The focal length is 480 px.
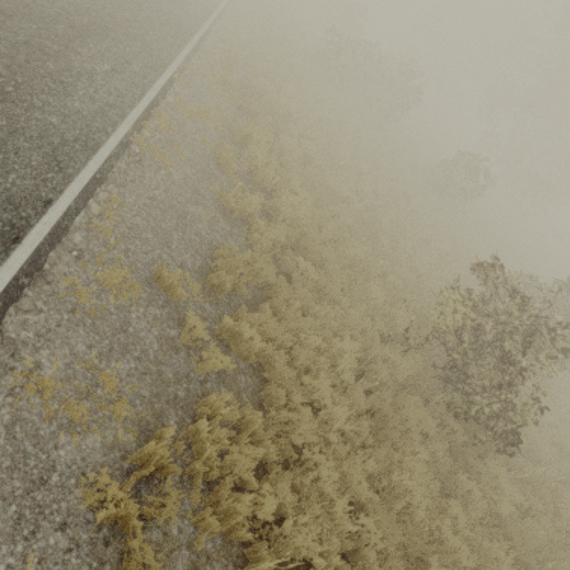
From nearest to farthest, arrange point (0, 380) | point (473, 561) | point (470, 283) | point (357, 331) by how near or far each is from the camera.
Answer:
point (0, 380)
point (473, 561)
point (357, 331)
point (470, 283)

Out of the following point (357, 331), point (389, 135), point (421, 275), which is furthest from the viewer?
point (389, 135)

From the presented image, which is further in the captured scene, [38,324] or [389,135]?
[389,135]

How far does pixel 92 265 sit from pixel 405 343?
23.5 ft

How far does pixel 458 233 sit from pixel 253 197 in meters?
15.3

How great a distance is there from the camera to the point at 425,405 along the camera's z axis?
11268 millimetres

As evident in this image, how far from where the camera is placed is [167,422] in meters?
5.77

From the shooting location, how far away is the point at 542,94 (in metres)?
34.5

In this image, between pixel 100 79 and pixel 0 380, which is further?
pixel 100 79

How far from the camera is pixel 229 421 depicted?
6.55 metres

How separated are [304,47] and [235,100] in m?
14.5

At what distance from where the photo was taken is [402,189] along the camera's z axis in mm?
19864

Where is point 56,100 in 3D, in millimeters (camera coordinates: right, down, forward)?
(-3776, -3043, 7232)

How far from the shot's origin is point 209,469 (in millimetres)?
5661

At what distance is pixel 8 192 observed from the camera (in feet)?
18.2

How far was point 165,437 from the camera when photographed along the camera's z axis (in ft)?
17.7

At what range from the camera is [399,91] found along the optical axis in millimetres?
27372

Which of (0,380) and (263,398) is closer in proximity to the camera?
(0,380)

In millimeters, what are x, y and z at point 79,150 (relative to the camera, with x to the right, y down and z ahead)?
(-3233, -2110, 7031)

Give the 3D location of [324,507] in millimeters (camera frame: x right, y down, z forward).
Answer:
(444, 2801, 6919)

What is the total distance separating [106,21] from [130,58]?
1.23 m
